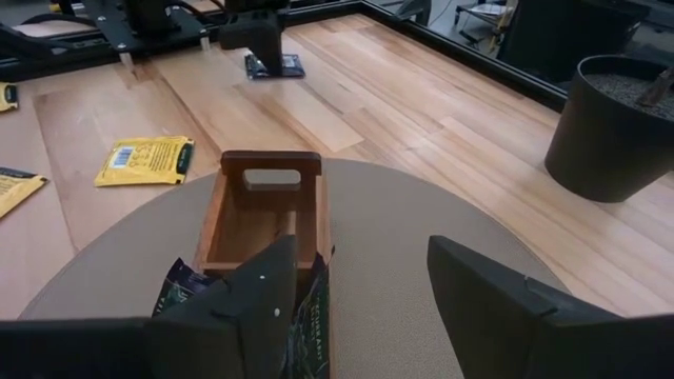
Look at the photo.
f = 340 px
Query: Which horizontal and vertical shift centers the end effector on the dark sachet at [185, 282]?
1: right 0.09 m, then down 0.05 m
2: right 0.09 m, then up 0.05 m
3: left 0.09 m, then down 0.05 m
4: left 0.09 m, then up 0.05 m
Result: 3
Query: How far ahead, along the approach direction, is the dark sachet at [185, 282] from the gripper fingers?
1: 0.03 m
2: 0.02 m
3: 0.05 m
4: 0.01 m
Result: 3
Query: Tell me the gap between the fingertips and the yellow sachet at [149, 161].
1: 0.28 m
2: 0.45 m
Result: 1
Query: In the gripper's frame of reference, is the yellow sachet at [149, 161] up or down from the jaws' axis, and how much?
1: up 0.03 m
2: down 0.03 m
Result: 2
